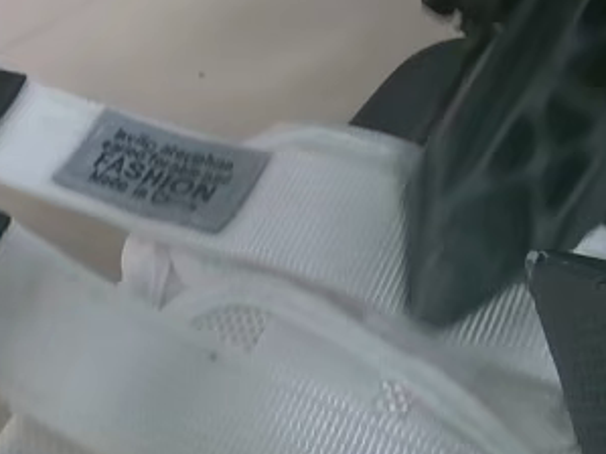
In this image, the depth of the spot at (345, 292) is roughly 12 cm.
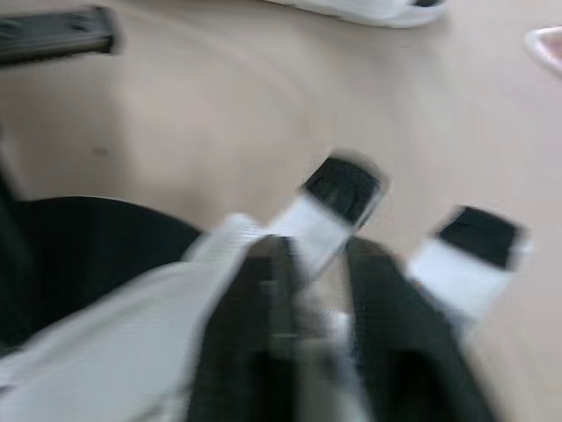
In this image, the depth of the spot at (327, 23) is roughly 25 cm.
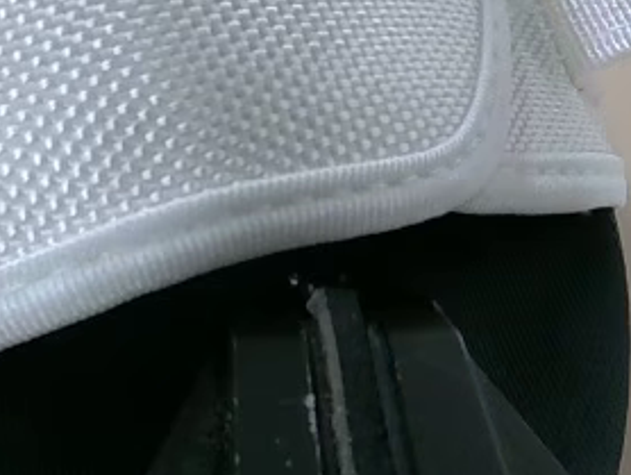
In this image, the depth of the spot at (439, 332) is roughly 8 cm.
